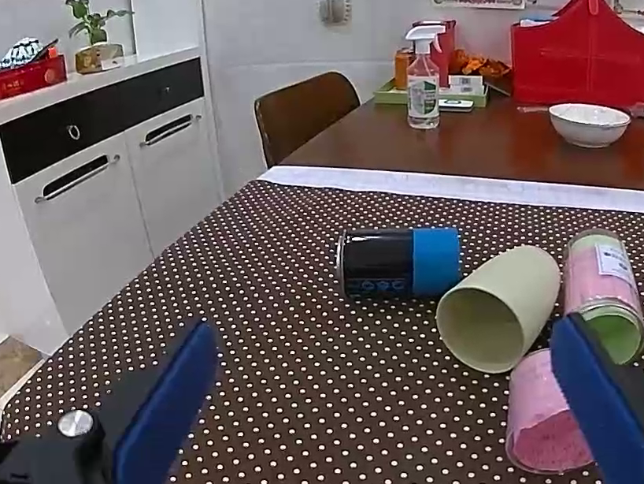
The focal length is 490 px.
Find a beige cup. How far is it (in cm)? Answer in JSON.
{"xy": [510, 286], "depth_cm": 35.5}
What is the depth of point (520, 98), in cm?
126.7
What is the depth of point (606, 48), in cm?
112.5
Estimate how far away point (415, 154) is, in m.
0.877
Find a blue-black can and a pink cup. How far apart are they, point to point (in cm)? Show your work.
Blue-black can: pixel (379, 262), depth ~ 44.3 cm
Pink cup: pixel (545, 439), depth ~ 26.5 cm
Difference across the image ~ 13.9 cm
Depth difference = 44.3 - 26.5 = 17.8 cm
Straight-line distance = sqrt(difference across the image**2 + depth difference**2) = sqrt(13.9**2 + 17.8**2) = 22.6 cm
